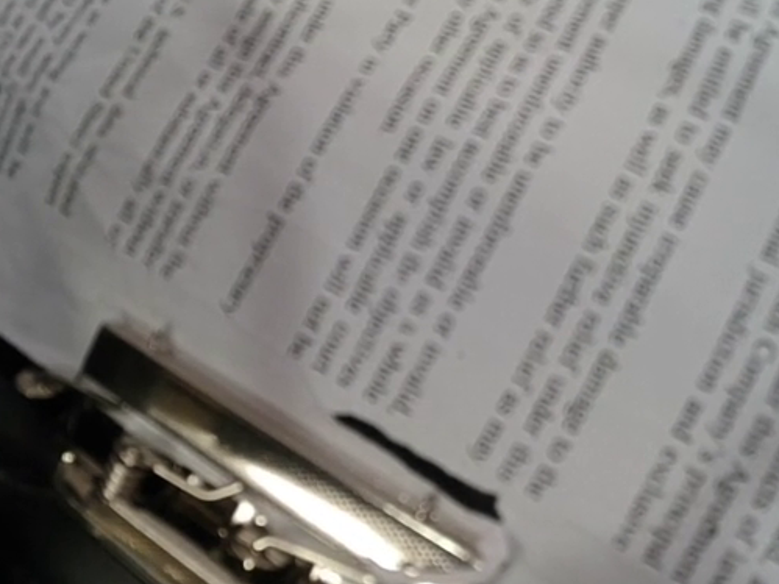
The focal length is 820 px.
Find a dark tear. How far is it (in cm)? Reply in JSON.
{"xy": [416, 462], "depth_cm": 11.2}
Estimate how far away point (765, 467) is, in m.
0.099
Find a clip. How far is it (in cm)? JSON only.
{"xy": [316, 523], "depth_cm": 11.4}
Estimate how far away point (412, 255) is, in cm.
11.8
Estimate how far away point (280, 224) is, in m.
0.125
